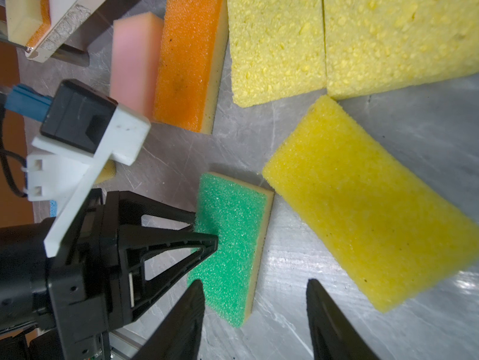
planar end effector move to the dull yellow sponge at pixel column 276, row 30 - 1.8 centimetres right, 10.9 centimetres up.
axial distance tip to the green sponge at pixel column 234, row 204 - 8.1 centimetres.
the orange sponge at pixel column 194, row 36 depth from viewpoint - 18.1 centimetres.
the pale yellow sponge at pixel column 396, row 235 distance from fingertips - 8.5 centimetres.
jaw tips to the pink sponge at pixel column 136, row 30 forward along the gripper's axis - 18.8 centimetres.
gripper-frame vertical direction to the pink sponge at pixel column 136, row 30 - Up.
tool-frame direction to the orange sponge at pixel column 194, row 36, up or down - Up.
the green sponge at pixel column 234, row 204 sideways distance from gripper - 1.5 centimetres left.
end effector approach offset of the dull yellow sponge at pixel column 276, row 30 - 11.5 centimetres.
